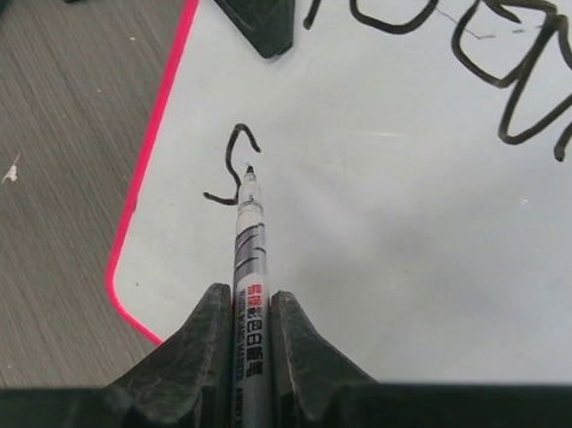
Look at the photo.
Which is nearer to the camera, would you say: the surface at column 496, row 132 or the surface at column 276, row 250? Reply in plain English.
the surface at column 496, row 132
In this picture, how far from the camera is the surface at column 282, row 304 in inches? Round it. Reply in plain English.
5 inches, roughly.
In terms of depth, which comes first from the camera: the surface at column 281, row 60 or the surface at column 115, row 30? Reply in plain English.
The surface at column 281, row 60.
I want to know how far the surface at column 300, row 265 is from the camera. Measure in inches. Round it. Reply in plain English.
That's 9 inches.
